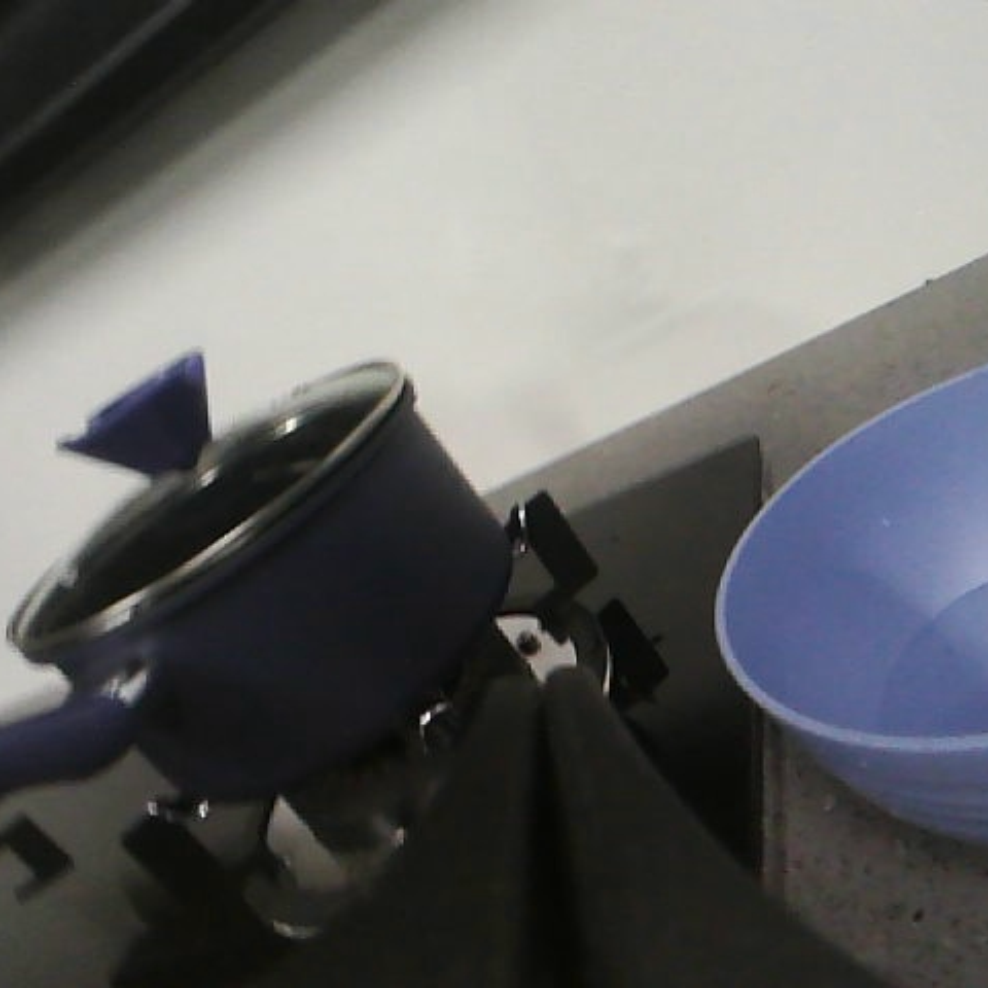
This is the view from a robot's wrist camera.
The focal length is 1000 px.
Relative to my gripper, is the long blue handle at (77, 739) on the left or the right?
The answer is left.
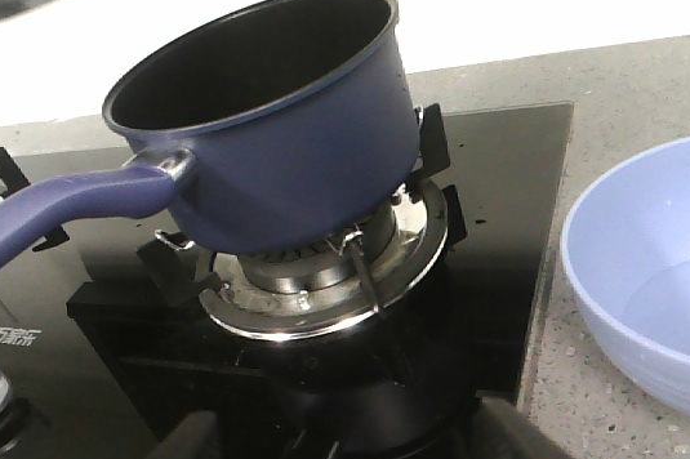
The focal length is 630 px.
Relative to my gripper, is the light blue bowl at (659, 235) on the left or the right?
The answer is right.
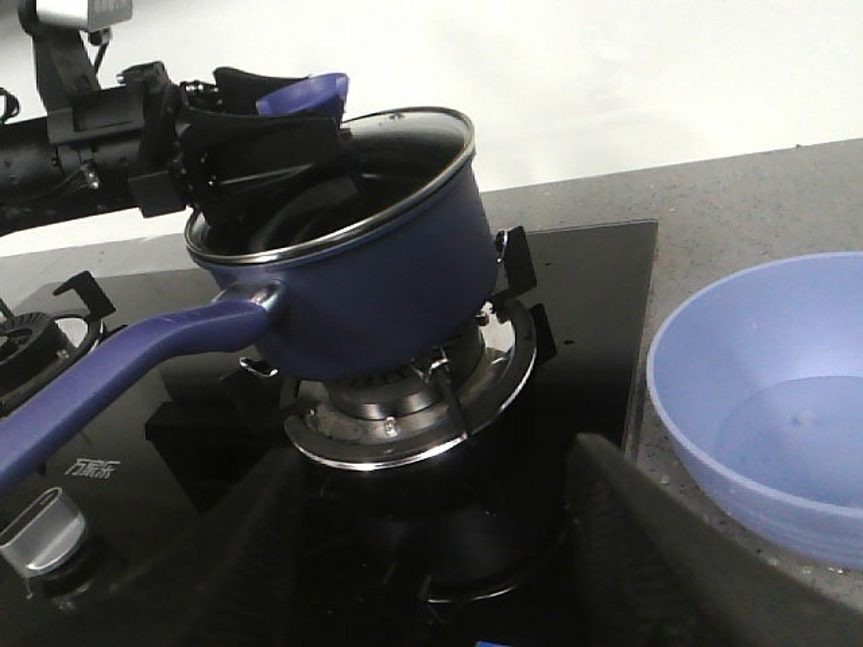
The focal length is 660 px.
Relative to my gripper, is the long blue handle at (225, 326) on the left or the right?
The answer is left.
